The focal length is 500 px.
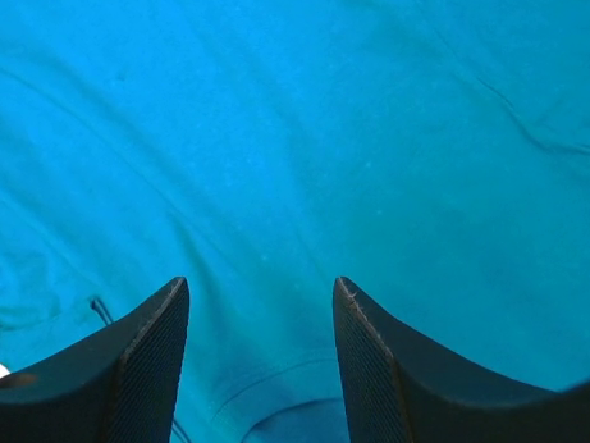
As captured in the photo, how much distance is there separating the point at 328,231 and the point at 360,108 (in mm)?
55

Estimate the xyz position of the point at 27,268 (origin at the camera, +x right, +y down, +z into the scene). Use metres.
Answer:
(-0.162, 0.028, 0.293)

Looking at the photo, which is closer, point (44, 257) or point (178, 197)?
point (178, 197)

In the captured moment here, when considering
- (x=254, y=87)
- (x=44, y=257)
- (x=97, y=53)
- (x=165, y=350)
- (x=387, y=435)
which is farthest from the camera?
(x=44, y=257)

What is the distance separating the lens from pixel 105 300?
0.27 m

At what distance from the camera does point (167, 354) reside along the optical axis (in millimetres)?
114

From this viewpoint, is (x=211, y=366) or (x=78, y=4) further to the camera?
(x=78, y=4)

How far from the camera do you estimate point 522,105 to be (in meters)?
0.20

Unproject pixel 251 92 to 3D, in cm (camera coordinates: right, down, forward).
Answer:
(-2.1, -6.0, 23.6)

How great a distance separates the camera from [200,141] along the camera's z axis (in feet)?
0.81

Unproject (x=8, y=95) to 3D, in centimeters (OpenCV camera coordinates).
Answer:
(-17.4, -7.7, 29.3)

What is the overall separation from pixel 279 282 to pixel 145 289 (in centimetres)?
7.8

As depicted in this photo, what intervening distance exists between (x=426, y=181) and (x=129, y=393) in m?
0.16

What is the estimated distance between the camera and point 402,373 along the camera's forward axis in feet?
0.27

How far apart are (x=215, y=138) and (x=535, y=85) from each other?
5.48 inches

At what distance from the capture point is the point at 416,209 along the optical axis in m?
0.21

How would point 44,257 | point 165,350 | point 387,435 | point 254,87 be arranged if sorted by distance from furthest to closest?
1. point 44,257
2. point 254,87
3. point 165,350
4. point 387,435

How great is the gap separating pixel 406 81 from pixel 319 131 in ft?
0.14

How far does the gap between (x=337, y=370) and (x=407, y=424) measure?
0.16 meters

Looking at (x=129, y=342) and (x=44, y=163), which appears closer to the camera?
(x=129, y=342)

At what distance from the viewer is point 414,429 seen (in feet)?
0.23

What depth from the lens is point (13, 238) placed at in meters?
0.30

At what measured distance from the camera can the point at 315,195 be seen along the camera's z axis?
22.9 cm
